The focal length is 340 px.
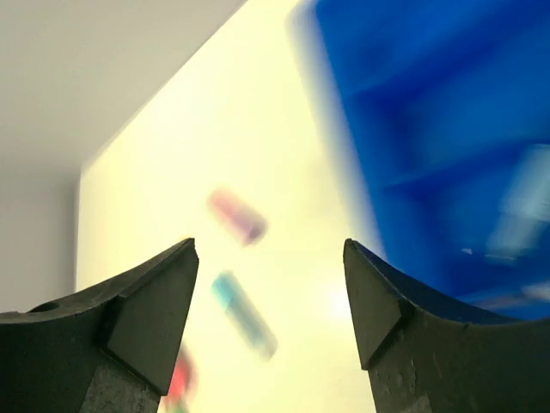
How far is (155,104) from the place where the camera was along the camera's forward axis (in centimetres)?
63.9

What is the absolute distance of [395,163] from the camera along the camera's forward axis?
0.866ft

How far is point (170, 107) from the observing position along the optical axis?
1.959 ft

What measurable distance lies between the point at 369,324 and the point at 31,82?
70.2 centimetres

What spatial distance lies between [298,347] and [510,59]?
0.308 metres

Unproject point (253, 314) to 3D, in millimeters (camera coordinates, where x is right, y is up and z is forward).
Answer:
(-32, -125, 381)

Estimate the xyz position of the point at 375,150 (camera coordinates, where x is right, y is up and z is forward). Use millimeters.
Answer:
(65, 38, 236)

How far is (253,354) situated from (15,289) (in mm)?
652

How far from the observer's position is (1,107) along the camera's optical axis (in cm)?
62.5

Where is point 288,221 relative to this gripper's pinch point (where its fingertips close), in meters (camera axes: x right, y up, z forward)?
(0.012, 0.000, 0.225)

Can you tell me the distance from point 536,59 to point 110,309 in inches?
11.79

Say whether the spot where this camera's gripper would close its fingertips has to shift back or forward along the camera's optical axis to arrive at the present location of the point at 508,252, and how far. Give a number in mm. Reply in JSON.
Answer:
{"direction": "forward", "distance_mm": 83}

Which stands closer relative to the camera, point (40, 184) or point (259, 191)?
point (259, 191)

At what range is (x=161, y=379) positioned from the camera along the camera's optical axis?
0.346ft

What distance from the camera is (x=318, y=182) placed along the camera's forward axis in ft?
1.164

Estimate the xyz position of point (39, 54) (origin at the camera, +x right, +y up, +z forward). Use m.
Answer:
(-0.382, 0.235, 0.525)

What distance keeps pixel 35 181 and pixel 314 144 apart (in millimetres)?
796

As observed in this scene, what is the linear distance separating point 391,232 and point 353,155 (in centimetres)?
6.0

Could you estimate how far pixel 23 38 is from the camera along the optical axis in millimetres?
494

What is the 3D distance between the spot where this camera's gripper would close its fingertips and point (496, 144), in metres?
0.153

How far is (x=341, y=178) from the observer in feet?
1.106

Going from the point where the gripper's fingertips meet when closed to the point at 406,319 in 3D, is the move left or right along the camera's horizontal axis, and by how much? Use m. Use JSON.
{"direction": "right", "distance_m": 0.034}

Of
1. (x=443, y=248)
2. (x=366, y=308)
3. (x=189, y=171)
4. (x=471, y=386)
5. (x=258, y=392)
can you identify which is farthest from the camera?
(x=189, y=171)

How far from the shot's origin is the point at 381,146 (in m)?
0.250

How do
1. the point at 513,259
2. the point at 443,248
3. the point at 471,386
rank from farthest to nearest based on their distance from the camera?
the point at 443,248, the point at 513,259, the point at 471,386

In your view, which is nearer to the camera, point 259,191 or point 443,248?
point 443,248
